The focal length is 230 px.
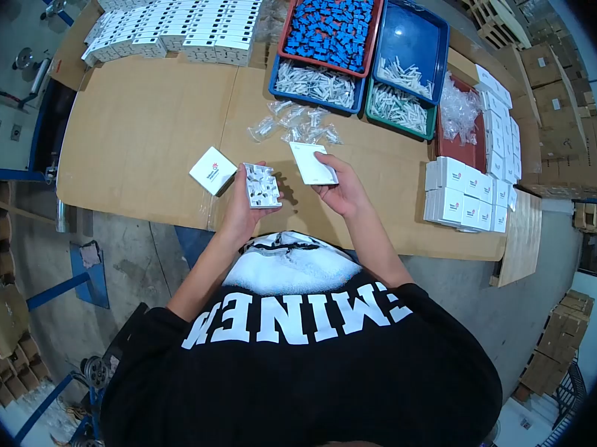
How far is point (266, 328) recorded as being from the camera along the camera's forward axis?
250 mm

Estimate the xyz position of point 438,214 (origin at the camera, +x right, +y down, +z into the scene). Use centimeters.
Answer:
(38.3, -2.1, 54.4)

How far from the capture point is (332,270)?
0.37 m

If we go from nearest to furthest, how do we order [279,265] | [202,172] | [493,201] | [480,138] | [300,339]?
[300,339] < [279,265] < [202,172] < [493,201] < [480,138]

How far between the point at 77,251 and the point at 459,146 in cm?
227.8

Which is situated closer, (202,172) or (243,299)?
(243,299)

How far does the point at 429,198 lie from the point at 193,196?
646 mm

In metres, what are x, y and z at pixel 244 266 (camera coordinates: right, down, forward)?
(-0.089, 0.072, 0.369)

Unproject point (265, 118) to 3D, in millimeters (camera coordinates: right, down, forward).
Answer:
(-79, -259, 518)

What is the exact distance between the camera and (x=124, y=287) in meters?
1.14

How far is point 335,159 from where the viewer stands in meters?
0.41

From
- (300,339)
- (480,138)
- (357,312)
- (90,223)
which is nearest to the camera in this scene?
(300,339)

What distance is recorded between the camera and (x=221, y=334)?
0.24 m

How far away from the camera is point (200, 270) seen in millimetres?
371

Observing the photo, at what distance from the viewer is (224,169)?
0.50m

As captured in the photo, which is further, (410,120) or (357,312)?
(410,120)

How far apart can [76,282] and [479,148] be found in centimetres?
254.1

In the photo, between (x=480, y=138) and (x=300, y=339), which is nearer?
(x=300, y=339)

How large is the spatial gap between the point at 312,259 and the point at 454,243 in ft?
1.94

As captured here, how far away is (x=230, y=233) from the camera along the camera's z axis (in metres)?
0.38

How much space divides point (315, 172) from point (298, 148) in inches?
2.10

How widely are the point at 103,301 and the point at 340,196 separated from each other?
1737mm

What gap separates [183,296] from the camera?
14.37 inches
